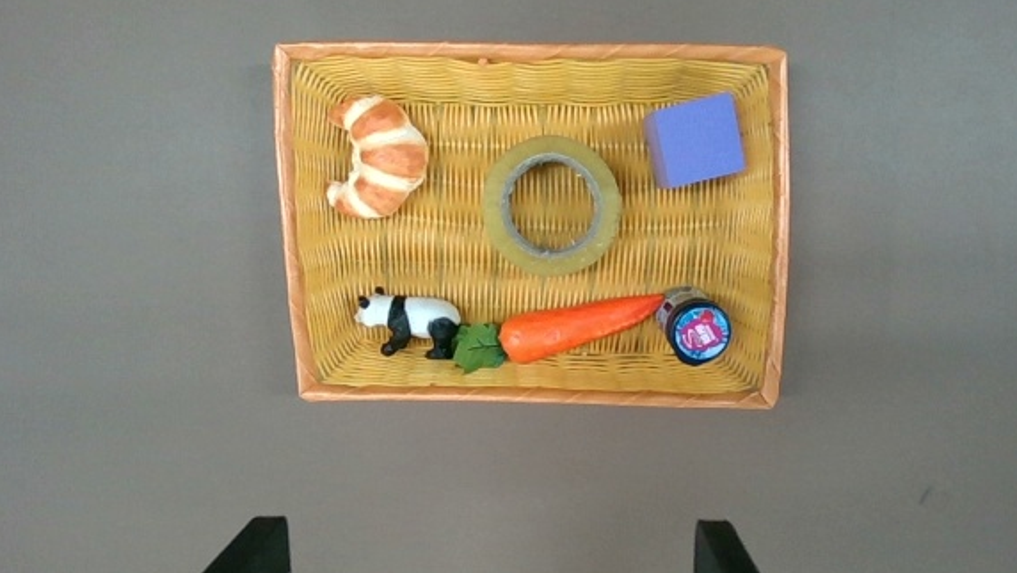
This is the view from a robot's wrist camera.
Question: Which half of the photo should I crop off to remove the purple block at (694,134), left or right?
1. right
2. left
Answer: 1

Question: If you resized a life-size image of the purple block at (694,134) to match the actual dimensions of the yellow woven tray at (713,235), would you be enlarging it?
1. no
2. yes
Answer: 2

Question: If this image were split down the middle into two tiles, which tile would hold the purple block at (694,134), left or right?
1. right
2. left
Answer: 1

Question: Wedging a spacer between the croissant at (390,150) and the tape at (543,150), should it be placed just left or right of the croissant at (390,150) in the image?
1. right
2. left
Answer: 1

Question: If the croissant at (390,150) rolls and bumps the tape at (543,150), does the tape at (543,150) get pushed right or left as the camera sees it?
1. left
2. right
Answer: 2

